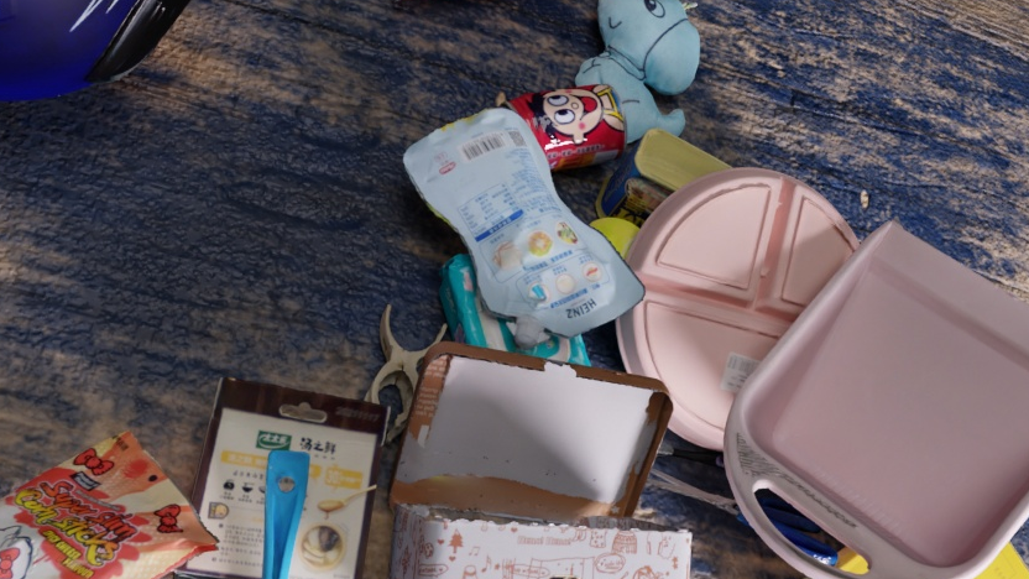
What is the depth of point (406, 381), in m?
0.797
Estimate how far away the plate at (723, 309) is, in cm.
89.9
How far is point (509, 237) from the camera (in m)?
0.827
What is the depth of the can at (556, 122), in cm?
94.0
